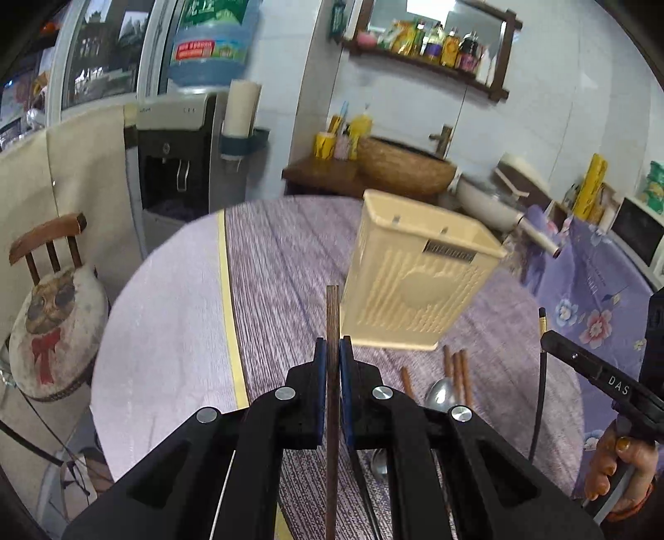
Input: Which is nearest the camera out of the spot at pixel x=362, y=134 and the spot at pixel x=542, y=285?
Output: I'd say the spot at pixel x=542, y=285.
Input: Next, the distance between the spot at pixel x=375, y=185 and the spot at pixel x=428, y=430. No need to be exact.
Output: Approximately 812 millimeters.
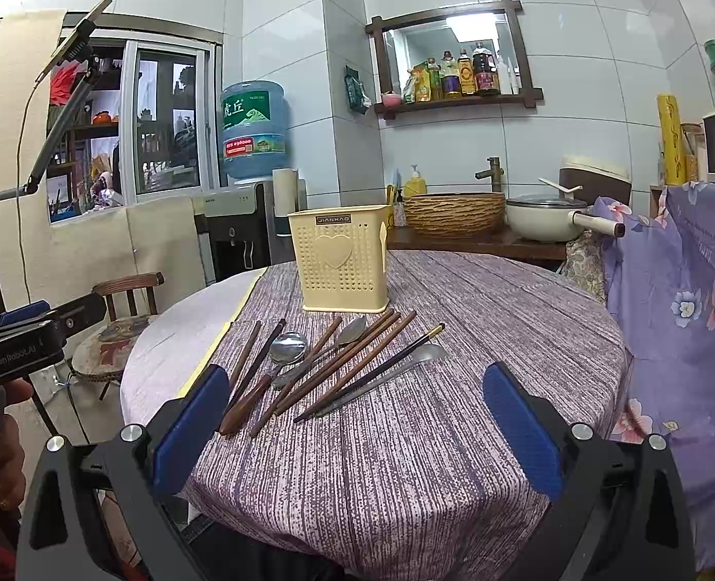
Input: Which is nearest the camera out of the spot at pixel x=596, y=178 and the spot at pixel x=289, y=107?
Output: I'd say the spot at pixel x=596, y=178.
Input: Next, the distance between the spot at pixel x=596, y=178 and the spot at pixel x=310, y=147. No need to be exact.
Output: Approximately 1066 millimeters.
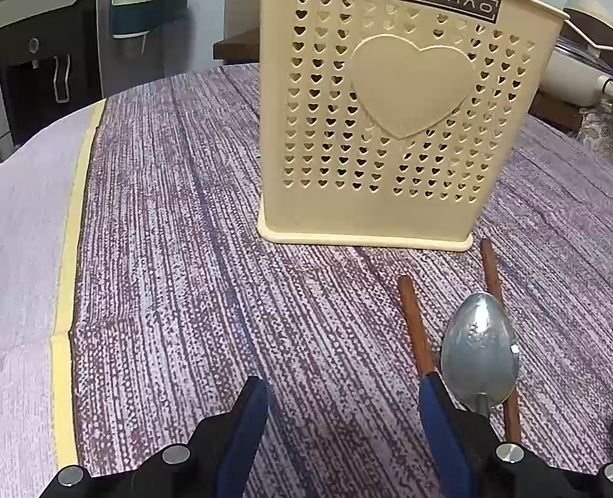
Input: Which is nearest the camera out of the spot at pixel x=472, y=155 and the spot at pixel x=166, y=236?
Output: I'd say the spot at pixel x=472, y=155.
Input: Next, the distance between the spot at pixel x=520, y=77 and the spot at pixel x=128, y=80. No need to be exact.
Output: Approximately 769 millimeters.
